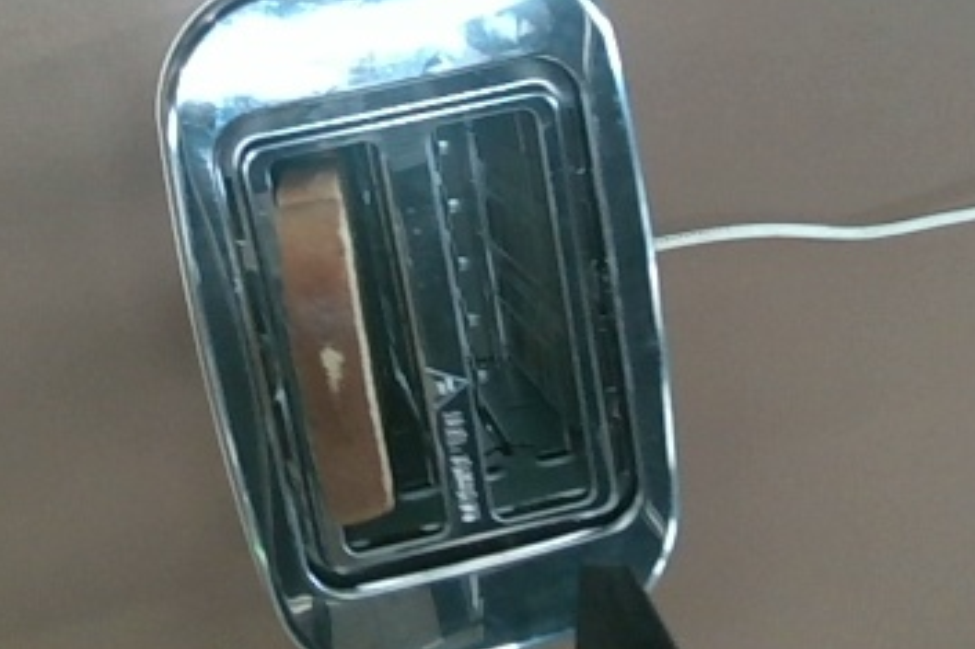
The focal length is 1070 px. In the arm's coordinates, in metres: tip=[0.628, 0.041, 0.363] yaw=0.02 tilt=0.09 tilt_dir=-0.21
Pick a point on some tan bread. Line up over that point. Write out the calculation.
Tan bread: pixel (321, 288)
Where the gripper would land: (256, 304)
Gap right in the picture: about 0.019 m
Gap up in the picture: about 0.013 m
Picture right, in the arm's axes = (cos(yaw), sin(yaw)) = (cos(0.02), sin(0.02)) = (1.000, 0.020)
Picture up, in the arm's axes = (-sin(yaw), cos(yaw)) = (-0.020, 1.000)
Move = gap right * picture right + gap up * picture up = 0.019 * (1.000, 0.020) + 0.013 * (-0.020, 1.000) = (0.019, 0.013) m
New position = tip + move = (0.628, 0.041) + (0.019, 0.013) = (0.647, 0.054) m
Distance to move = sqrt(0.019^2 + 0.013^2) = 0.023 m
Lined up before moving (within 0.02 m)? 0.023 >= 0.02, so no
